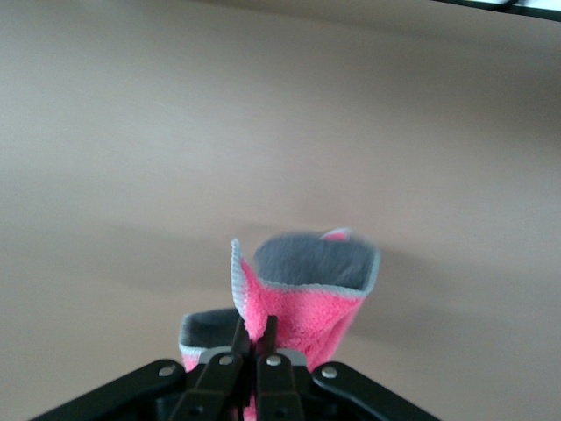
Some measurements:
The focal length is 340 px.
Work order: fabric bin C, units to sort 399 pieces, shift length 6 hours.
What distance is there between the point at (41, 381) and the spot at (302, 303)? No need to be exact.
0.42 m
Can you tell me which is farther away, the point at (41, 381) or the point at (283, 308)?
the point at (41, 381)
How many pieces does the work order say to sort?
399 pieces
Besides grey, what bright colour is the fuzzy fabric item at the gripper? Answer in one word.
Pink
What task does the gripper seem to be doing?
It seems to be gripping or picking up a soft, fuzzy cloth item.
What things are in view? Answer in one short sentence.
A black gripper, a pink and grey fuzzy fabric item, and a plain beige surface are in view.
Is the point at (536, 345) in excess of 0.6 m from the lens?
nope
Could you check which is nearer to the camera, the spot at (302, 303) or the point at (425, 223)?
the spot at (302, 303)
